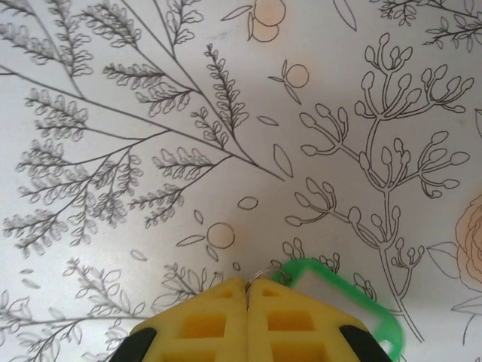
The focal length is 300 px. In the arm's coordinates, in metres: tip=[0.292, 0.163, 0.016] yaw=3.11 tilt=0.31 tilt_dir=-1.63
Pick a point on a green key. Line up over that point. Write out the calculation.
Green key: at (354, 298)
Going straight down, the gripper lands at: (246, 285)
Error right in the picture ≈ 0.037 m
Error up in the picture ≈ -0.006 m
Picture right, in the arm's axes = (cos(yaw), sin(yaw)) = (cos(3.11), sin(3.11)) = (-1.000, 0.032)
Picture up, in the arm's axes = (-sin(yaw), cos(yaw)) = (-0.032, -1.000)
Move = error right * picture right + error up * picture up = 0.037 * (-1.000, 0.032) + (-0.006) * (-0.032, -1.000) = (-0.037, 0.007) m
Goal = tip + move = (0.292, 0.163) + (-0.037, 0.007) = (0.255, 0.170) m
Length of the move = sqrt((-0.037)^2 + 0.007^2) = 0.038 m
Lined up already (within 0.02 m)? 0.038 >= 0.02, so no
